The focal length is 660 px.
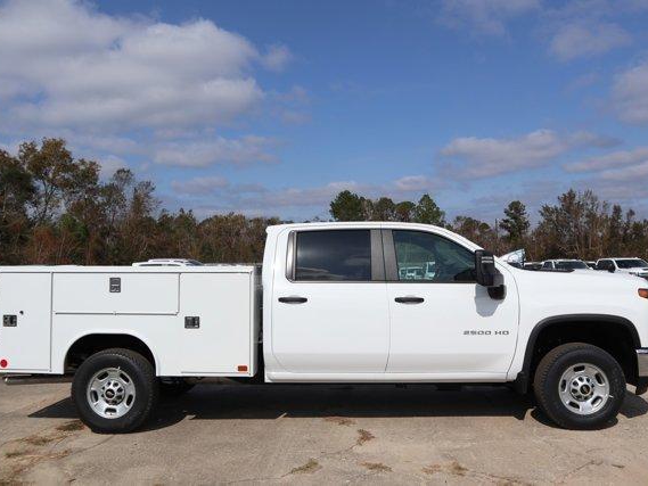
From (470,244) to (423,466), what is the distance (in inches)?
85.9

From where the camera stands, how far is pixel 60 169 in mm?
49314

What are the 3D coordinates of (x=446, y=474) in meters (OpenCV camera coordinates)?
(0.97, 1.82, 5.18)

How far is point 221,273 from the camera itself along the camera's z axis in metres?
6.31

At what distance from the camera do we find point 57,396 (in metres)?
8.23

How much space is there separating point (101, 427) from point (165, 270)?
164cm

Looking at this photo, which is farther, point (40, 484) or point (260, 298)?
point (260, 298)

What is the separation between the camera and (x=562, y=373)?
6.26m

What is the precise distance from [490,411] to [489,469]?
1899 millimetres

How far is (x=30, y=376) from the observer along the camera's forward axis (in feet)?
21.4

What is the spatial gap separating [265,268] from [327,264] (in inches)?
23.6

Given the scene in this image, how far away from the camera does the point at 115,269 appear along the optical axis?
6316mm

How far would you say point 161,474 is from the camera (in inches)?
208

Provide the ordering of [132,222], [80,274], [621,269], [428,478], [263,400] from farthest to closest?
[132,222] → [621,269] → [263,400] → [80,274] → [428,478]

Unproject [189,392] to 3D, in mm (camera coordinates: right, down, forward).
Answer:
(-1710, 1899, 8407)

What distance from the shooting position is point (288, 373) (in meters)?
6.36

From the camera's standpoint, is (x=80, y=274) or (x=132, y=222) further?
(x=132, y=222)

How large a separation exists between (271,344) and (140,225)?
140 feet

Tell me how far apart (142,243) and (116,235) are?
6.21 feet

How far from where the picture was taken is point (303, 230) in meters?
6.61

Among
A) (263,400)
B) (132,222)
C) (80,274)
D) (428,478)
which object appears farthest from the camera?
(132,222)

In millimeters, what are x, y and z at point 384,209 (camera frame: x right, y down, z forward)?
(4918, -2689, 53674)

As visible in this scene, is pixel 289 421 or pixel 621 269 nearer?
pixel 289 421
